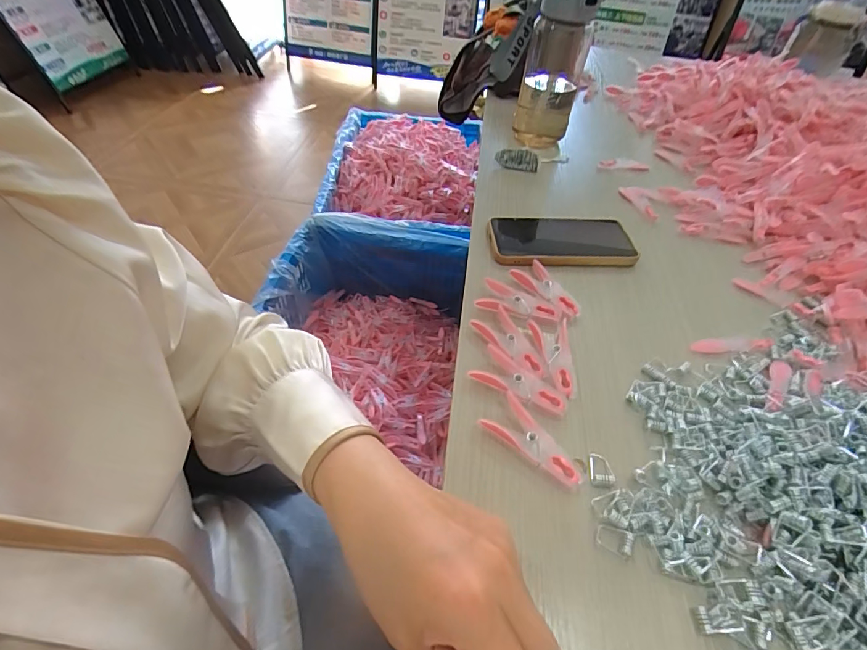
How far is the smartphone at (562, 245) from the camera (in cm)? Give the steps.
Edge pixels: (488, 241), (632, 243)
True size parallel to the image plane ≈ 16.0 cm
Size in pixels = sqrt((632 - 488)^2 + (243 - 241)^2) = 144 px
Focal length ≈ 430 px
Distance from the camera = focal length * true size / size in pixels = 430 * 16.0 / 144 = 47.8 cm
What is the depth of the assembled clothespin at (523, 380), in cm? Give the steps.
Edge pixels: (487, 349), (566, 403)
True size parallel to the image plane ≈ 7.6 cm
Size in pixels = sqrt((566 - 487)^2 + (403 - 349)^2) = 96 px
Distance from the camera = focal length * true size / size in pixels = 430 * 7.6 / 96 = 34.0 cm
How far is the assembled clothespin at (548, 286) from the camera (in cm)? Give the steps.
Edge pixels: (531, 265), (578, 315)
True size parallel to the image plane ≈ 6.7 cm
Size in pixels = sqrt((578 - 531)^2 + (315 - 265)^2) = 69 px
Distance from the camera = focal length * true size / size in pixels = 430 * 6.7 / 69 = 41.8 cm
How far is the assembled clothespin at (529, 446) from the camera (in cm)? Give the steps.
Edge pixels: (506, 397), (581, 476)
True size parallel to the image plane ≈ 7.9 cm
Size in pixels = sqrt((581 - 506)^2 + (476 - 397)^2) = 109 px
Distance from the camera = focal length * true size / size in pixels = 430 * 7.9 / 109 = 31.2 cm
